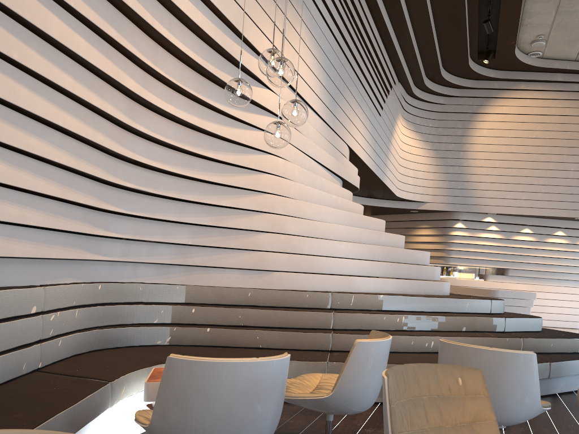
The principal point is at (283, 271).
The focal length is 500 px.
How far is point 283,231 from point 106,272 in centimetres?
168

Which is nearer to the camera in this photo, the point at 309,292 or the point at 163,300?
the point at 163,300

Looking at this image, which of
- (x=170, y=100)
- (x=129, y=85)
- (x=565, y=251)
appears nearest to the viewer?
(x=129, y=85)

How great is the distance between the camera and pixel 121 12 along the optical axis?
9.42ft

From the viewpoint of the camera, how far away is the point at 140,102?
336 centimetres

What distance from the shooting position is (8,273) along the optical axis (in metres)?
2.84

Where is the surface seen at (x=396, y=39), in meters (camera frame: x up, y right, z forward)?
(4.21, 2.06, 9.07)

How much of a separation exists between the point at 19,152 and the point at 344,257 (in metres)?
3.64

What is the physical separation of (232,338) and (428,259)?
298cm

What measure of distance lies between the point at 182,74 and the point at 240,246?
159cm

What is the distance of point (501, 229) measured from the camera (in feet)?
40.2

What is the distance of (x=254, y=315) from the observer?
4.54m

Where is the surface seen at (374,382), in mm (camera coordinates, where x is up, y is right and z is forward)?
(-649, 526, 2888)

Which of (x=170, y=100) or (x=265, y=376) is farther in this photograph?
(x=170, y=100)

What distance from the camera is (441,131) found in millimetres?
11904

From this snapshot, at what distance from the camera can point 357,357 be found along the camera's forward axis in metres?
2.80

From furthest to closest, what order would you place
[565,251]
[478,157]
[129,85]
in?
1. [565,251]
2. [478,157]
3. [129,85]

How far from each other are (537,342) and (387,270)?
1773 millimetres

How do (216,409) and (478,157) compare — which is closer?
(216,409)

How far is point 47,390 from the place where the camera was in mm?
2697

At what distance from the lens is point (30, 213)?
2.73 m

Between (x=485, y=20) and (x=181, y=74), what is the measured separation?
7.94 metres

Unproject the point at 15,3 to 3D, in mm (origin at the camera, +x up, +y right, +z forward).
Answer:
(1166, -1169, 2173)
